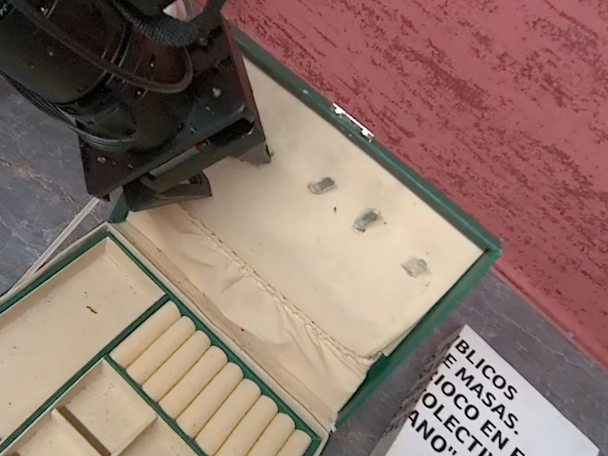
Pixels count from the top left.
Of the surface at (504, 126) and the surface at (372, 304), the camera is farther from the surface at (504, 126).
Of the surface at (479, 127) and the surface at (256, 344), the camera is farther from the surface at (479, 127).
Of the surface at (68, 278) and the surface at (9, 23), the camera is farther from the surface at (68, 278).
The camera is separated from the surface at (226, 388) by 37.2 cm.
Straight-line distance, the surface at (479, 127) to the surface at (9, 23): 54.3 cm.
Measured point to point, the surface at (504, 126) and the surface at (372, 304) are 33.7 cm apart.
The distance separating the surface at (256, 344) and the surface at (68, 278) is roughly 14.6 cm.
